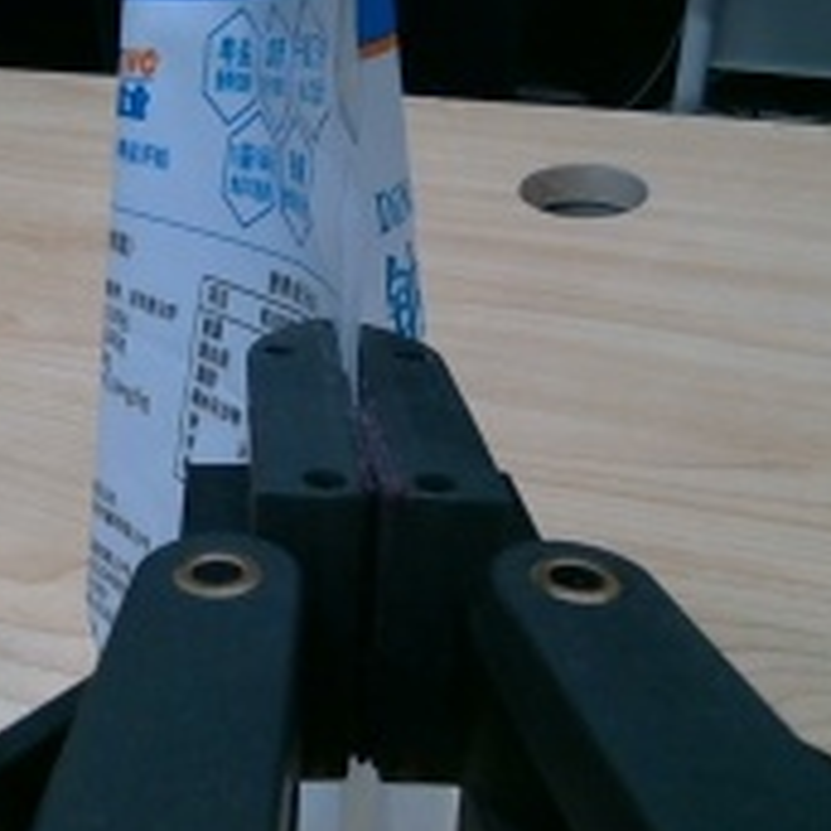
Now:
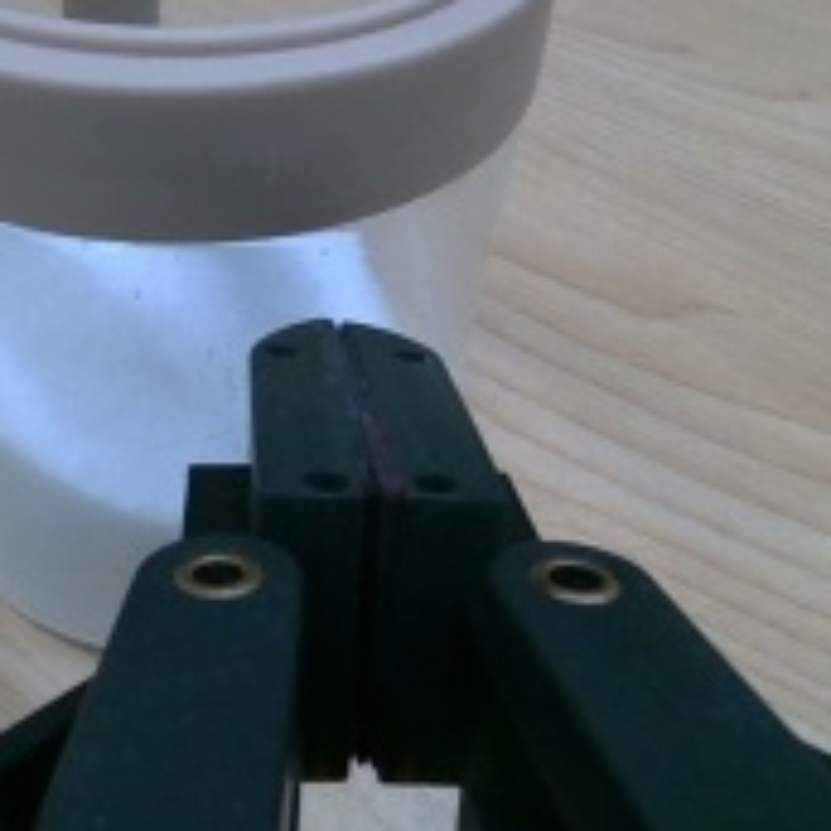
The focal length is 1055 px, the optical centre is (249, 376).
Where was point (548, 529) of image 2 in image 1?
out of view
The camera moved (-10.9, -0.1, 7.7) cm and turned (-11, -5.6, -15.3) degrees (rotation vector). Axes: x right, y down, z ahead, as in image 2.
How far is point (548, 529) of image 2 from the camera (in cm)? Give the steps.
In image 1: out of view, so can't triangulate
Depth ≈ 16.6 cm
